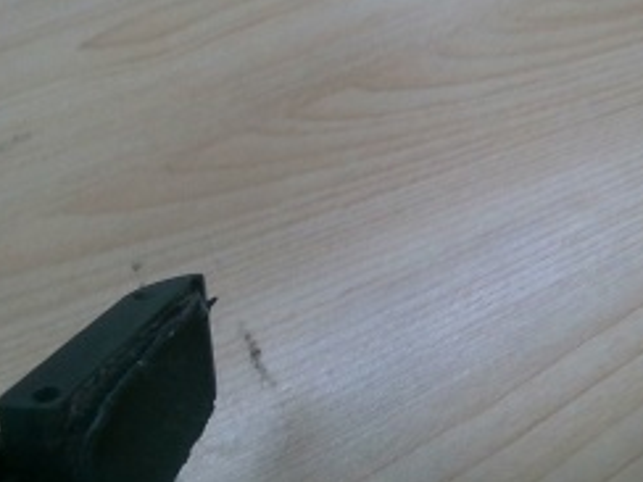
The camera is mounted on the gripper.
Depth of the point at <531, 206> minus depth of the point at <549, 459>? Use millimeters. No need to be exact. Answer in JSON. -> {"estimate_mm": 28}
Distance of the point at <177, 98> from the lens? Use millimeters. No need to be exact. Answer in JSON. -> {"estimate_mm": 189}
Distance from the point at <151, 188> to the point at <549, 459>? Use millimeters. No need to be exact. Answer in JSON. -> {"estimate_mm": 134}
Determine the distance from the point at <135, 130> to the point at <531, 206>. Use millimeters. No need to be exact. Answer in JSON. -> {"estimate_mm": 122}
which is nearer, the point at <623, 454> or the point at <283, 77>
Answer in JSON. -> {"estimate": "point at <623, 454>"}
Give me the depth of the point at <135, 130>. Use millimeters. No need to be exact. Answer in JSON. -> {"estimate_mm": 185}
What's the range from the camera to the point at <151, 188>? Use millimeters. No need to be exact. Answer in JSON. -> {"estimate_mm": 176}
